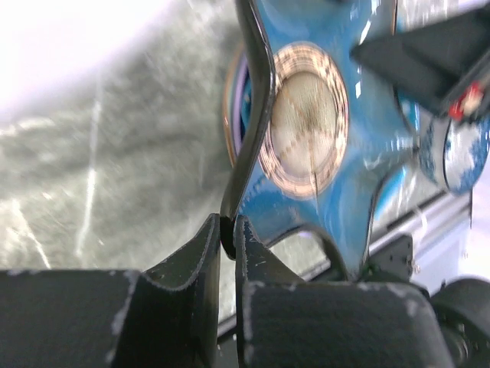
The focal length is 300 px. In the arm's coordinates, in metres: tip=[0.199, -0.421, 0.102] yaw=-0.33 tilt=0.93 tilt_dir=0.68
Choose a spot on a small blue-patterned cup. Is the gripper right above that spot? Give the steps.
Small blue-patterned cup: pixel (453, 153)
Spot straight below the gripper: (168, 195)
Error right in the picture ≈ 0.375 m
Error up in the picture ≈ 0.030 m
Picture right, in the arm's axes = (cos(yaw), sin(yaw)) = (cos(-0.33), sin(-0.33)) = (0.946, -0.324)
Picture up, in the arm's axes = (-sin(yaw), cos(yaw)) = (0.324, 0.946)
Move = error right × picture right + error up × picture up = 0.375 × (0.946, -0.324) + 0.030 × (0.324, 0.946) = (0.364, -0.093) m
New position = tip + move = (0.199, -0.421) + (0.364, -0.093) = (0.563, -0.514) m
Length of the move = √(0.364² + (-0.093)²) = 0.376 m
Lined up (within 0.02 m)? 0.376 ≥ 0.02, so no
